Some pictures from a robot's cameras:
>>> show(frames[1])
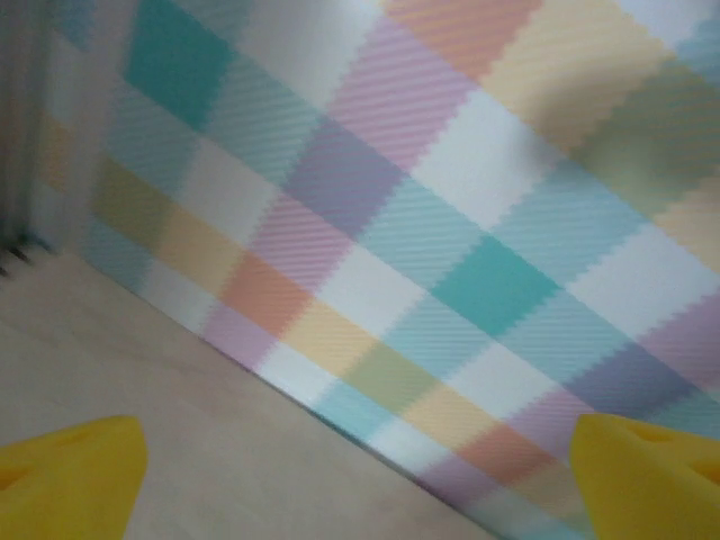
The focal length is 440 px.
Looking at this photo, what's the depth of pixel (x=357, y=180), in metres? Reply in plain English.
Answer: That's 0.393 m.
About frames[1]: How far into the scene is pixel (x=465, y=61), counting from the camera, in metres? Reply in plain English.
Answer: The camera is 0.317 m from pixel (x=465, y=61).
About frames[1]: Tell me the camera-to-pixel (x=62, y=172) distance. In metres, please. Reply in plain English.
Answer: About 0.480 m.
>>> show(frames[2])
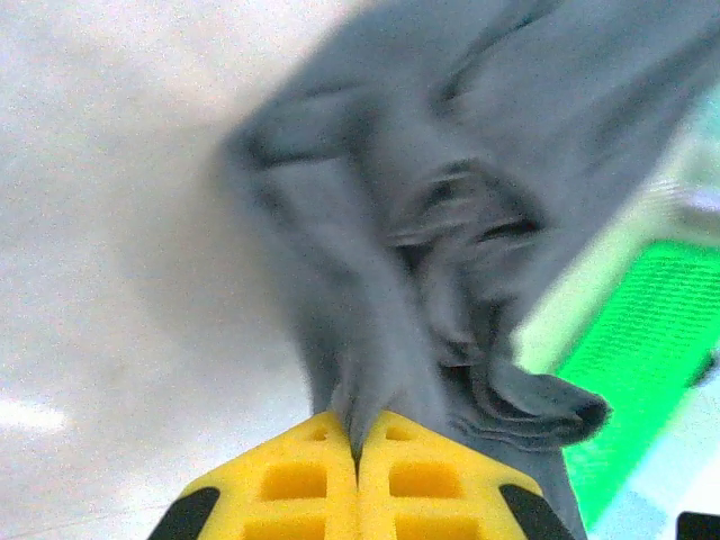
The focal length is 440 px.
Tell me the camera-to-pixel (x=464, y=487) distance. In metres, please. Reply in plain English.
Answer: 0.064 m or so.
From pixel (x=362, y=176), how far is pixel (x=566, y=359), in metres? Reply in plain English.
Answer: 0.403 m or so.
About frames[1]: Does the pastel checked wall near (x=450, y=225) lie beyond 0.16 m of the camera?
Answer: Yep
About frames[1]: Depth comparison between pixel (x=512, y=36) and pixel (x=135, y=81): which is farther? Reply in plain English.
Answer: That's pixel (x=135, y=81).
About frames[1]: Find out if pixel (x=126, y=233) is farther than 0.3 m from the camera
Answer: Yep
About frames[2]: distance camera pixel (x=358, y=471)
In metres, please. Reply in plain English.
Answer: Looks like 0.068 m.
